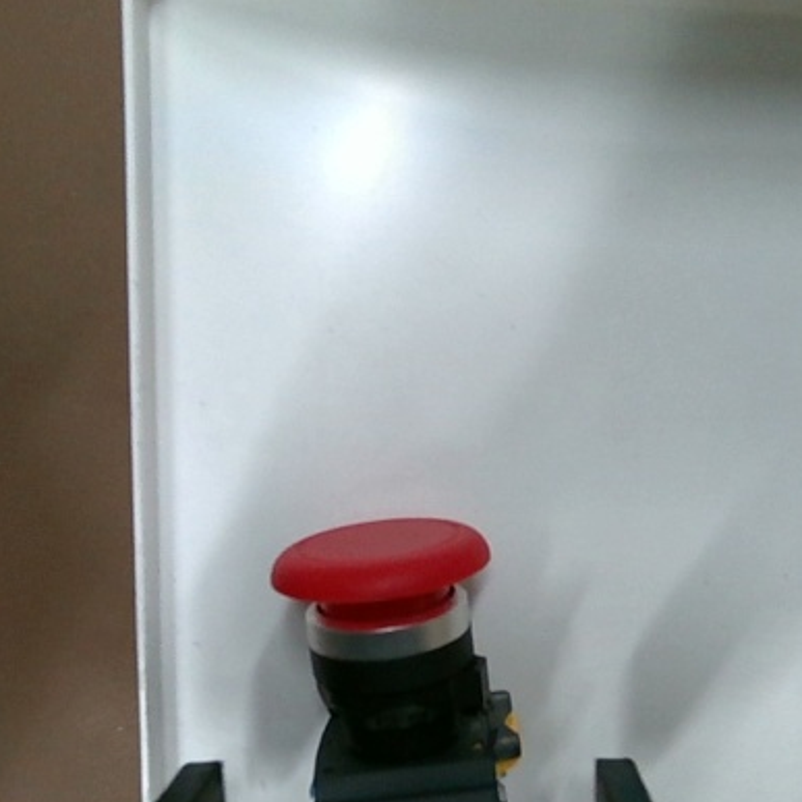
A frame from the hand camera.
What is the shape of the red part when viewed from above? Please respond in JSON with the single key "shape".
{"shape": "round"}
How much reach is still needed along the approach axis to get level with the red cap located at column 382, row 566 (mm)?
46
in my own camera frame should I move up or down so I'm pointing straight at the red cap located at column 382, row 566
up
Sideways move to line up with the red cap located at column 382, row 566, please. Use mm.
9 to the left
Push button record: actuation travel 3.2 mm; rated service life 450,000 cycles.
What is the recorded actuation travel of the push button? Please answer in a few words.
3.2 mm
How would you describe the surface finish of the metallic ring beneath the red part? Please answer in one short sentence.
The ring has a plain, silver-coloured metallic finish.
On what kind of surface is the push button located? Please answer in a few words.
A smooth white surface with a raised edge
